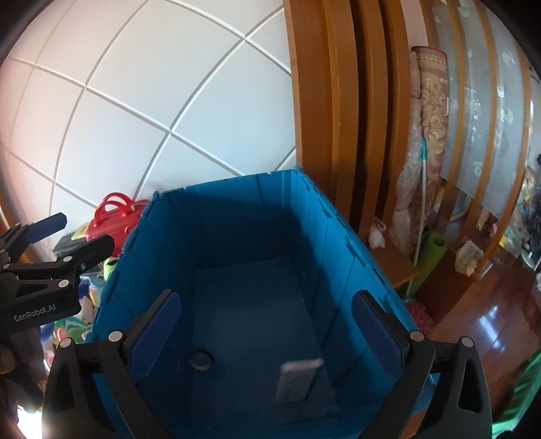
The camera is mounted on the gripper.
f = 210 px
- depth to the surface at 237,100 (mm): 558
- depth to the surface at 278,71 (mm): 514
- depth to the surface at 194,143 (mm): 619
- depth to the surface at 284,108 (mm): 598
